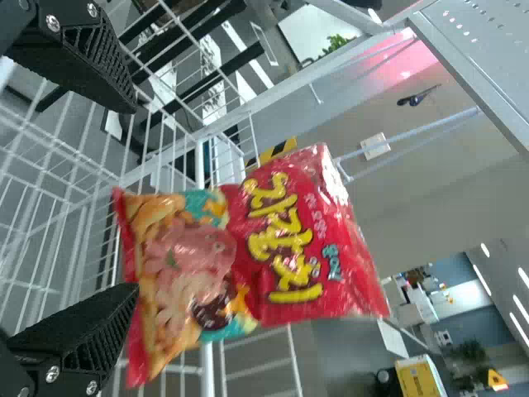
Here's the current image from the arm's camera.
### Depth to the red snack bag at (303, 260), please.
26.6cm.

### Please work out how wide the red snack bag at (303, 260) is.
12.7cm.

